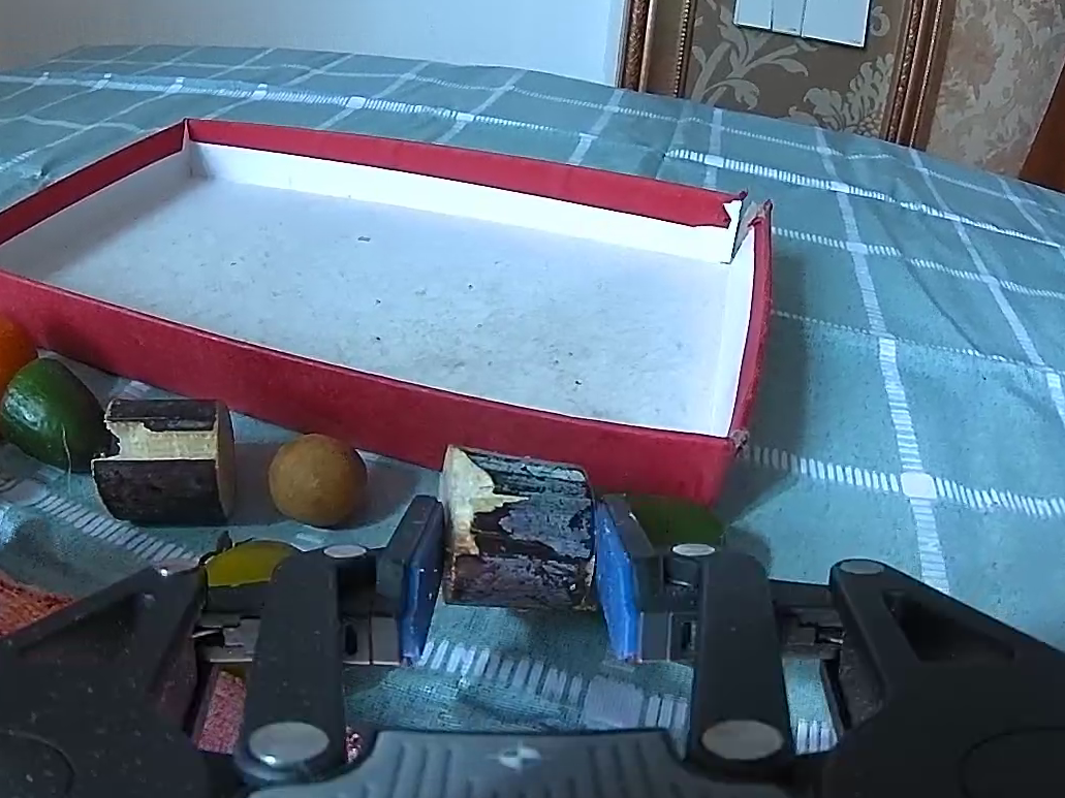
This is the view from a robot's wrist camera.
Q1. Which direction, right or left, gets the small brown round fruit at (315,479) over to the dark green fruit at (51,414)?
A1. left

Q2. Is a gripper opening of 1 centimeter too small to fit around the small brown round fruit at (315,479)?
A2. Yes

